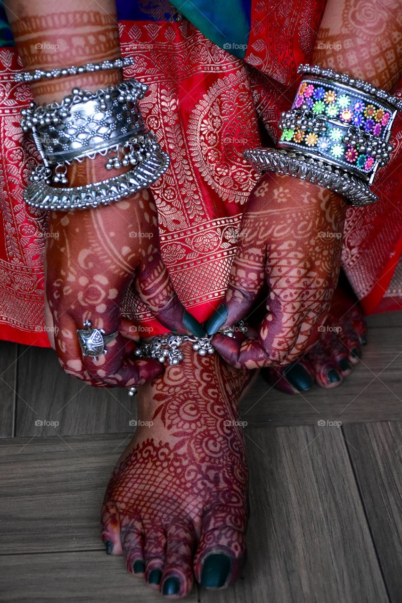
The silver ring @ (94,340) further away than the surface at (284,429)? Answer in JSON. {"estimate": false}
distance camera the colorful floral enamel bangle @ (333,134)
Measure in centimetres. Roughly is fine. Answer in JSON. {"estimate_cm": 46}
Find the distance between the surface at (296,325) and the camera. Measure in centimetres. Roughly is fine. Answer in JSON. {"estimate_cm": 47}
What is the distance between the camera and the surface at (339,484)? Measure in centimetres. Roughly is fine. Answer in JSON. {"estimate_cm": 50}
